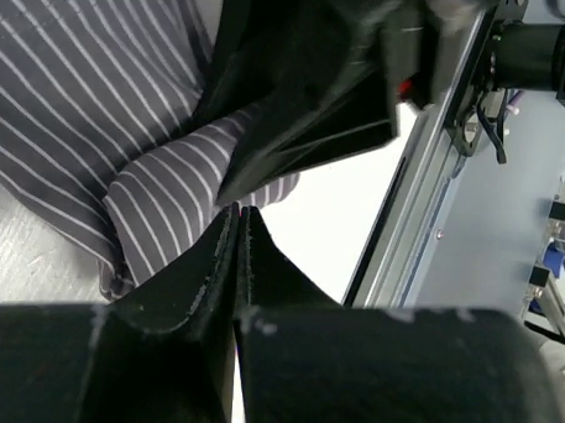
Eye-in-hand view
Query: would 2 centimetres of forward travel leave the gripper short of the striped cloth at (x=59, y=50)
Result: yes
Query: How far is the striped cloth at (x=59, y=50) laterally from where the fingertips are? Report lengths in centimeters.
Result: left 6.4 centimetres
